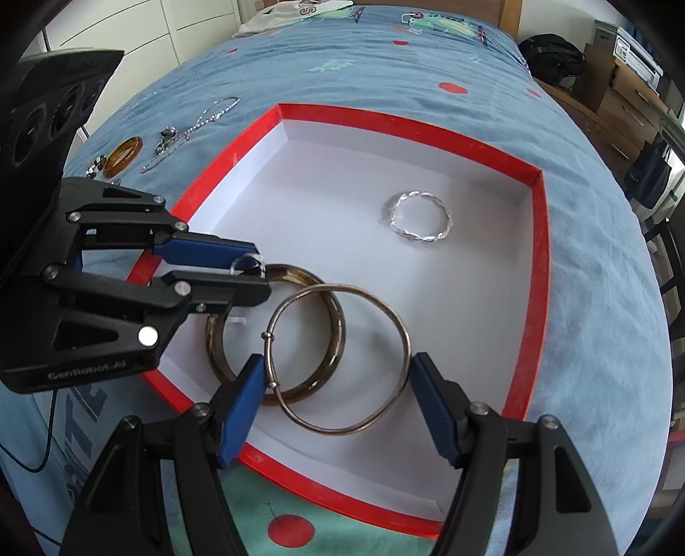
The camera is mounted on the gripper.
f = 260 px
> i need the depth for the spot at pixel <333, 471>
The depth is 9.7 centimetres.
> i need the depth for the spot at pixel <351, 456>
The depth is 10.1 centimetres.
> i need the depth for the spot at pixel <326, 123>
The depth is 17.3 centimetres.
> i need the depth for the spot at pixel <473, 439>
The depth is 6.2 centimetres.
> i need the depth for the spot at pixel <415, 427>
The depth is 10.5 centimetres.
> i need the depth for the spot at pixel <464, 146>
The depth is 14.1 centimetres.
